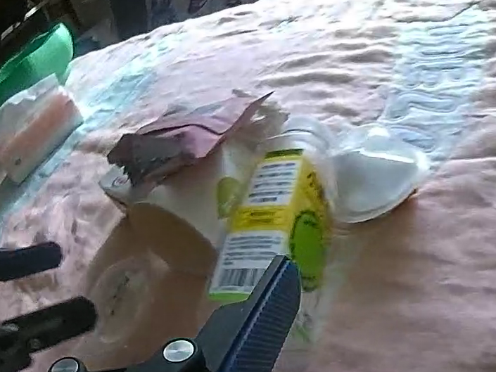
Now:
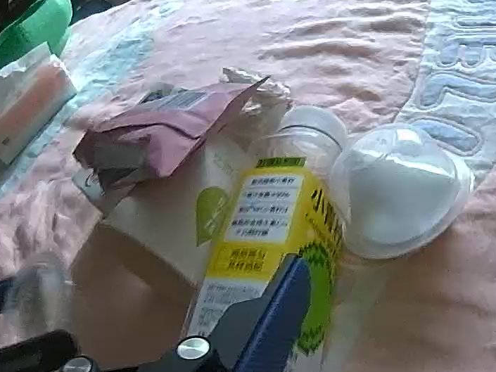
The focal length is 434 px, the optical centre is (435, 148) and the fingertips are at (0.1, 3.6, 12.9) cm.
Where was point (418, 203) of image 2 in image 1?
[388, 181]
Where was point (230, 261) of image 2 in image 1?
[249, 219]
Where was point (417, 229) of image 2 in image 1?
[387, 198]
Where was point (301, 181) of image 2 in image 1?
[300, 164]
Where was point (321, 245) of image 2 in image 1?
[315, 213]
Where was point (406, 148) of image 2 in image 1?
[378, 145]
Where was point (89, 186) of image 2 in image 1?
[116, 186]
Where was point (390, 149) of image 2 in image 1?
[366, 146]
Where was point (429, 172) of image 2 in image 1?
[395, 160]
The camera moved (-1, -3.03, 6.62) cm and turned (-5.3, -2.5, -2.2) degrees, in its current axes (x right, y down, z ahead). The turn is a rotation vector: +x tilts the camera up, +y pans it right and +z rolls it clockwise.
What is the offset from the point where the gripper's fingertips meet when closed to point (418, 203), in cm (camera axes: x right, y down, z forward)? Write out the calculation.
Same point in image 1: (388, 181)
Lens distortion: small
With the camera's turn undone = (388, 181) rotated by (5.3, 2.5, 2.2) degrees = (407, 139)
Shift in y = 139 - 203 = -64 px
Pixels from centre = 139 - 148 = -9 px
Depth = (focal length * move down - pixels from centre * move ahead) / shift = (434 * (-3.03) - (-9) * 6.62) / (-64) = (-1315.02 - (-59.58)) / (-64) = -1255.44 / (-64) = 19.6 cm
Right of the camera = (x - centre x) * depth / focal length = (418 - 435) * 19.6 / 434 = -0.8 cm
Down from the camera = (y - centre y) * depth / focal length = (203 - 148) * 19.6 / 434 = 2.5 cm
Offset = (right, down, depth) - fingertips = (-0.8, 2.5, 19.6) - (0.1, 3.6, 12.9) = (-0.9, -1.1, 6.7) cm
If I closed now, would that point be between the fingertips? no
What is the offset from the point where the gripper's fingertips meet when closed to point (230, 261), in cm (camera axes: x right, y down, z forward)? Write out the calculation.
Same point in image 1: (249, 219)
Lens distortion: large, but it has little effect on this depth
With the camera's turn undone = (249, 219) rotated by (5.3, 2.5, 2.2) degrees = (271, 171)
Shift in y = 171 - 261 = -90 px
Pixels from centre = 171 - 148 = 23 px
Depth = (focal length * move down - pixels from centre * move ahead) / shift = (434 * (-3.03) - 23 * 6.62) / (-90) = (-1315.02 - 152.26) / (-90) = -1467.28 / (-90) = 16.3 cm
Right of the camera ≈ -8.6 cm
Down from the camera ≈ 4.7 cm
Offset = (right, down, depth) - fingertips = (-8.6, 4.7, 16.3) - (0.1, 3.6, 12.9) = (-8.7, 1.1, 3.4) cm
If I closed now, would that point be between the fingertips? no
